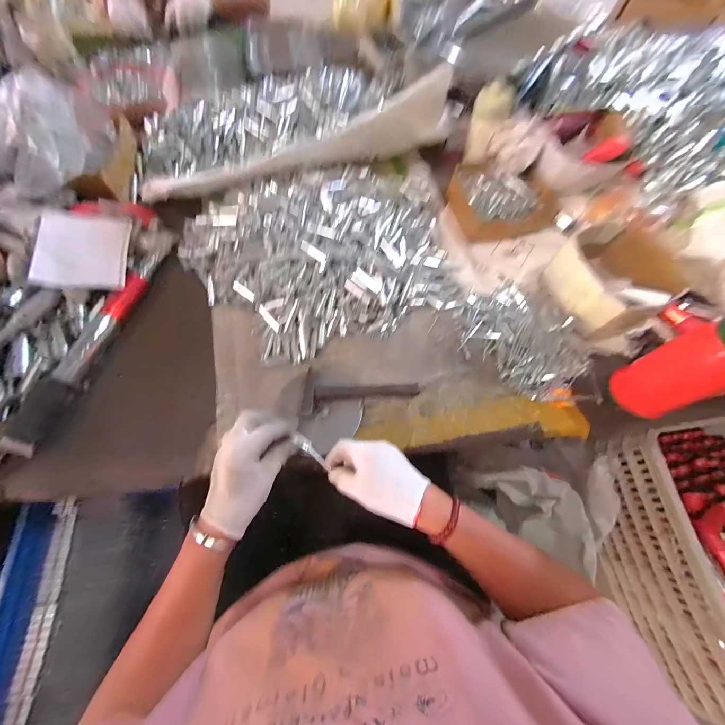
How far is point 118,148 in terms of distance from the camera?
24.82 inches

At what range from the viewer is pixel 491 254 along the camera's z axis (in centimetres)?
60.3

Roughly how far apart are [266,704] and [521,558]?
0.284 meters

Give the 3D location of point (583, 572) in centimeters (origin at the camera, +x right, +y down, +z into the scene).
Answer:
(43.4, 41.3, 59.9)

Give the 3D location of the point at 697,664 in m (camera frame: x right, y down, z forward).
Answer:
(0.746, 0.672, 0.679)

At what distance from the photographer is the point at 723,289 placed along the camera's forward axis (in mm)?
511

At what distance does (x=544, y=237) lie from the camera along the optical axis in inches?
24.30

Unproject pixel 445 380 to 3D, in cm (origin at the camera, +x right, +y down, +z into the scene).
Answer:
(13.1, 2.9, 48.0)

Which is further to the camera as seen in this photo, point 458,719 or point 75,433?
point 75,433

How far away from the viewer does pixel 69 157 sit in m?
0.534

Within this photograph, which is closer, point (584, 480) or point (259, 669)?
point (259, 669)

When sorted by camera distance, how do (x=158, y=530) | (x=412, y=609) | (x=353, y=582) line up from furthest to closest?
(x=158, y=530), (x=353, y=582), (x=412, y=609)

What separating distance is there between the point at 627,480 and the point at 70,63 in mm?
1531

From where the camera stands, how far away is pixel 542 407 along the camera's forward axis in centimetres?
46.1

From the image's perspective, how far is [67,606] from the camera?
1.727ft

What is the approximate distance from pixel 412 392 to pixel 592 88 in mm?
769

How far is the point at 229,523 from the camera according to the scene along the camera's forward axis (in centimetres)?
34.7

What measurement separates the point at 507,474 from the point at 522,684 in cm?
52.9

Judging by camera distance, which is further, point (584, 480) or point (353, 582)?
point (584, 480)

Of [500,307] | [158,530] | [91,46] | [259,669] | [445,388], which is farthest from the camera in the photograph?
[91,46]

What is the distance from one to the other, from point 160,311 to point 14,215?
0.780 ft

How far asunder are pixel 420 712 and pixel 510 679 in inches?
2.83

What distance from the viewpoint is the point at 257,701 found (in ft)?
0.728
